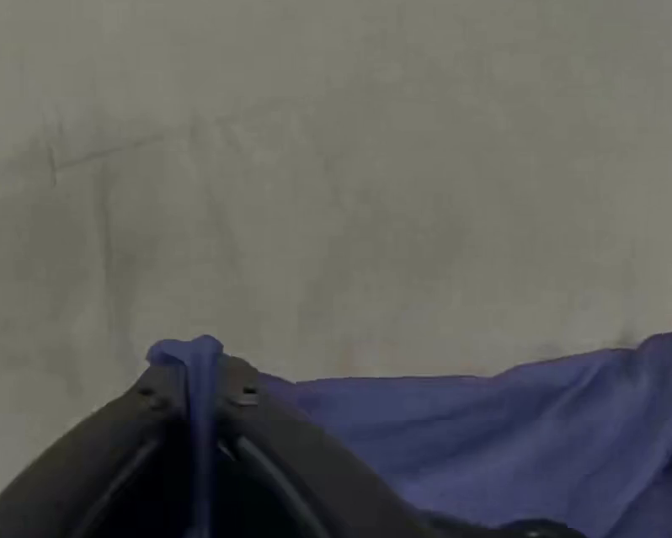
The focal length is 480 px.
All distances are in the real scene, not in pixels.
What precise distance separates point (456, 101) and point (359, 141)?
0.09 meters

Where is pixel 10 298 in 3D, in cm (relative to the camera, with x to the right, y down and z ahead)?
(-14.8, 2.1, 18.9)

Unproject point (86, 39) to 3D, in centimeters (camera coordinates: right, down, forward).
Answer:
(-16.3, -15.1, 26.1)

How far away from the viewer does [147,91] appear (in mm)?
258

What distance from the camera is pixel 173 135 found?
0.823 feet

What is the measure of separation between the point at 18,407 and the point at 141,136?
6.25 inches

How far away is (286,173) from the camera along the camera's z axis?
26.2cm

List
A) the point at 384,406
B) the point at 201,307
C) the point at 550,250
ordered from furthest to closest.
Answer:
1. the point at 550,250
2. the point at 201,307
3. the point at 384,406

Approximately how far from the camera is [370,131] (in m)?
0.29

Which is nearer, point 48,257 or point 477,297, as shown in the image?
point 48,257

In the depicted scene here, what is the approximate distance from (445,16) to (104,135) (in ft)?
1.00

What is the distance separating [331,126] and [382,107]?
0.04m

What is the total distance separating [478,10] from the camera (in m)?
0.40

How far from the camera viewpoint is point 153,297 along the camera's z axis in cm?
21.3

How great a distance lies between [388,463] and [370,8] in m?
0.33

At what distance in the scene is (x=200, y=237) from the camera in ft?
0.76

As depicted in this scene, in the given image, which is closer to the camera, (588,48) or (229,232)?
(229,232)

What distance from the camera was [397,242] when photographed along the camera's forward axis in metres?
0.26

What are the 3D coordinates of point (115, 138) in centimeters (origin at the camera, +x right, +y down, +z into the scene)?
(-12.1, -7.1, 23.8)

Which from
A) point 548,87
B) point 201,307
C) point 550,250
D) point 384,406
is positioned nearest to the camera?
point 384,406

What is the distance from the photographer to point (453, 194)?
290 mm

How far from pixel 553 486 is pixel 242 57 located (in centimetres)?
29.5

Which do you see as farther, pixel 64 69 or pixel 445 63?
pixel 445 63
